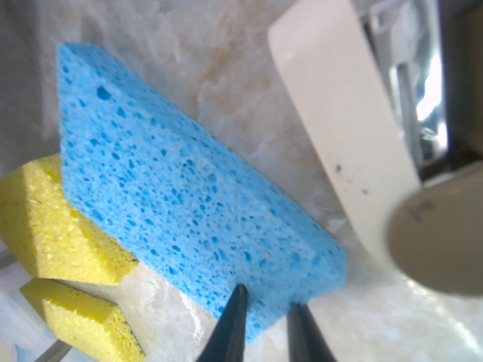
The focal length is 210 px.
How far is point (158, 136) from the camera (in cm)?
6.7
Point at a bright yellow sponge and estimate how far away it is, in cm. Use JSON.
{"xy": [85, 320], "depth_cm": 17.2}
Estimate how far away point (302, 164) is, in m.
0.074
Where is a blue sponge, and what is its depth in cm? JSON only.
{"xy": [172, 195], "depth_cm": 7.5}
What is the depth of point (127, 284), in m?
0.157
